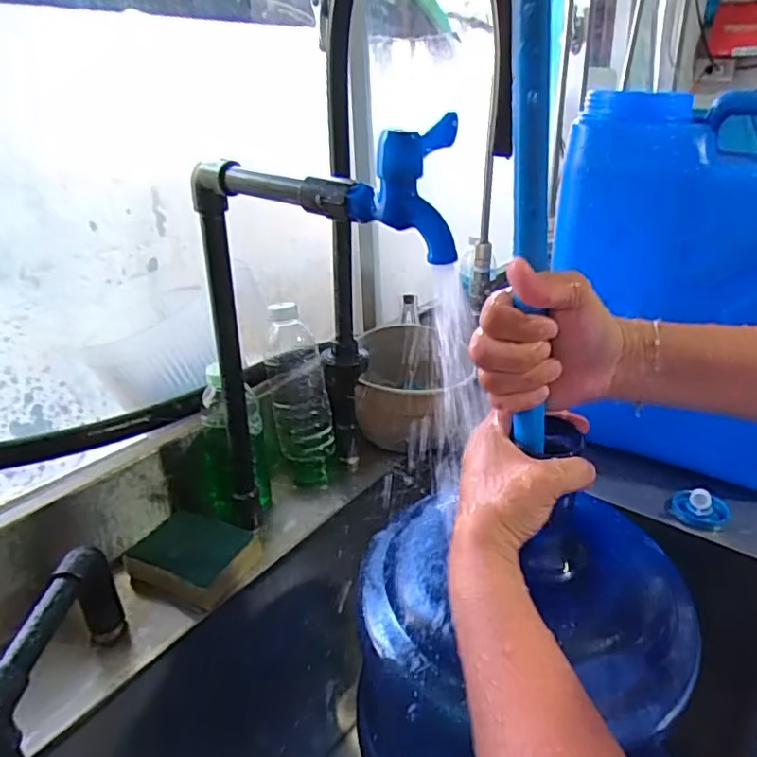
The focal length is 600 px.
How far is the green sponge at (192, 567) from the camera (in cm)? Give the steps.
Edge pixels: (149, 533), (245, 579)
Actual span ≈ 10.1 cm
Span in the image = √((245 - 149)² + (579 - 533)²) = 106 px
Distance = focal length · actual span / span in the image = 600 · 10.1 / 106 = 57.2 cm
